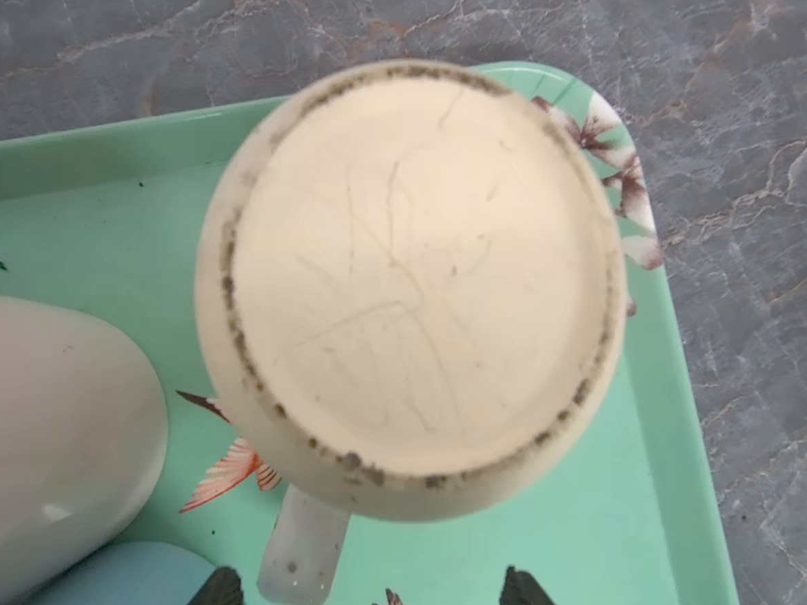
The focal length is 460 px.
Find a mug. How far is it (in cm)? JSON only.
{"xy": [411, 289], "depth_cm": 7.6}
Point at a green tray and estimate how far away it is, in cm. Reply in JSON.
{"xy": [64, 220], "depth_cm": 16.6}
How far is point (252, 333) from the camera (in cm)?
7.4
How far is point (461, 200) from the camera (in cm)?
7.7
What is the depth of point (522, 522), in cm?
16.8
